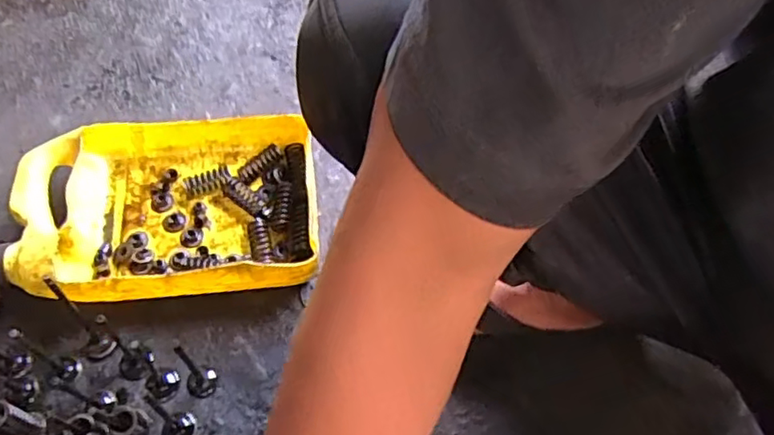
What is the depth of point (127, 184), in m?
0.574
